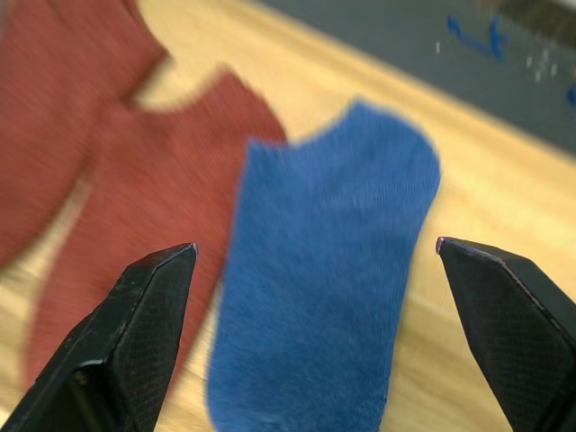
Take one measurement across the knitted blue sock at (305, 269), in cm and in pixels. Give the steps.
Physical span ≈ 8.2 cm
Opposite edges: (229, 254), (404, 289)
Span in pixels = √((404 - 229)² + (289 - 254)²) = 178 px
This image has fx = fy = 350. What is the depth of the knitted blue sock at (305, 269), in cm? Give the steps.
Distance from the camera = focal length × physical span / span in pixels = 350 × 8.2 / 178 = 16.1 cm
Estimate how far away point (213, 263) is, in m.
0.164
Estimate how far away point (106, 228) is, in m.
0.170
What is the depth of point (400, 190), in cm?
17.3
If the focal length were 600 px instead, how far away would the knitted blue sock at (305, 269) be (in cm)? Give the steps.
Distance from the camera = focal length × physical span / span in pixels = 600 × 8.2 / 178 = 27.6 cm
